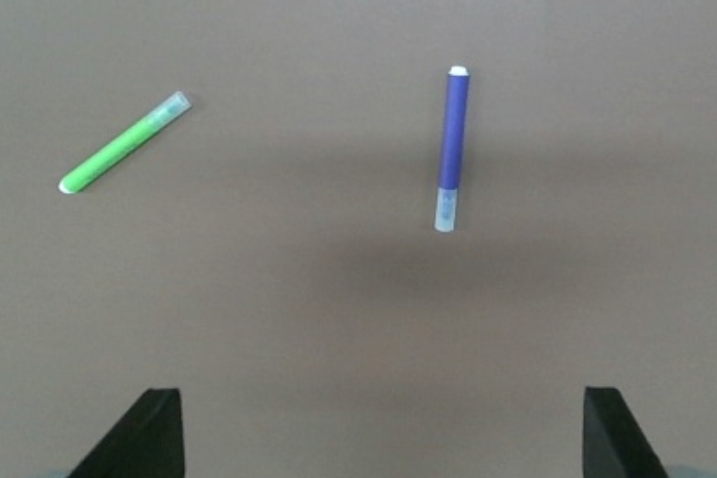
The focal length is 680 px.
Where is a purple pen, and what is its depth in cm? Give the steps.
Location: (459, 76)
Edges: (445, 231), (459, 65)
Size in the image = sqrt((459 - 445)**2 + (231 - 65)**2) = 167 px
True size ~ 13.5 cm
Depth = focal length * true size / size in the image = 680 * 13.5 / 167 = 55.0 cm
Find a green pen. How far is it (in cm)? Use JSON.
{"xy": [178, 104], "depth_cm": 54.7}
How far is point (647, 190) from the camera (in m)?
0.543
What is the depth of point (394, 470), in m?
0.608
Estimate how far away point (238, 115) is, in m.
0.550
